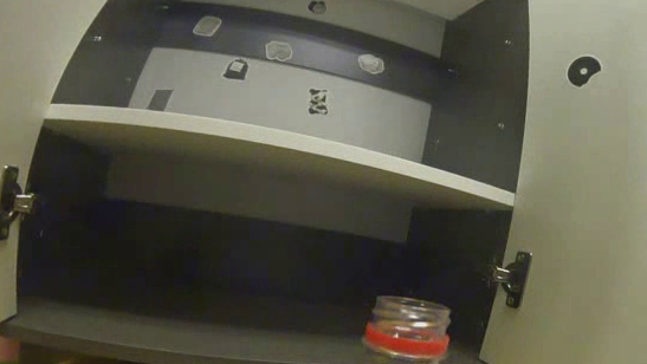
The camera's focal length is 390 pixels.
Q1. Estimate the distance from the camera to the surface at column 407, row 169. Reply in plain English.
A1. The surface at column 407, row 169 sits about 0.344 m away.

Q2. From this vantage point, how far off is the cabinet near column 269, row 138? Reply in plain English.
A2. Approximately 0.310 m.

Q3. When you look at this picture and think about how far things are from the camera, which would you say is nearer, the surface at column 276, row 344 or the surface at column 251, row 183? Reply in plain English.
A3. The surface at column 276, row 344 sits closer.

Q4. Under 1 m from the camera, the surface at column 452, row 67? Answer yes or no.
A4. Yes

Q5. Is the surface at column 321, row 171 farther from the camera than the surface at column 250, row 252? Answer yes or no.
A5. No

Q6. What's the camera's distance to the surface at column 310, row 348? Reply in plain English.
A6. About 0.344 m from the camera.

